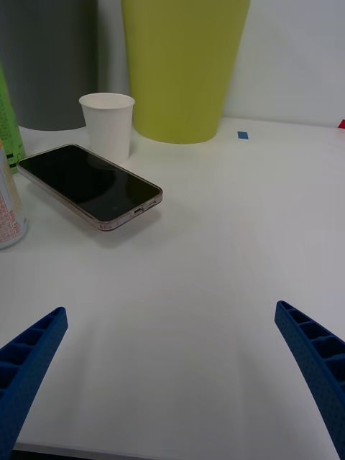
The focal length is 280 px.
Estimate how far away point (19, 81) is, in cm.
43.7
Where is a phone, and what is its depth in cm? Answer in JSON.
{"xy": [92, 183], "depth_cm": 28.8}
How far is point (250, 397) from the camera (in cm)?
17.5
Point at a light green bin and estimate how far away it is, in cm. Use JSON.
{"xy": [183, 65], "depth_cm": 40.0}
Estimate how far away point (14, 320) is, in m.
0.204
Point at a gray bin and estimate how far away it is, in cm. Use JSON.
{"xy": [50, 65], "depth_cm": 42.9}
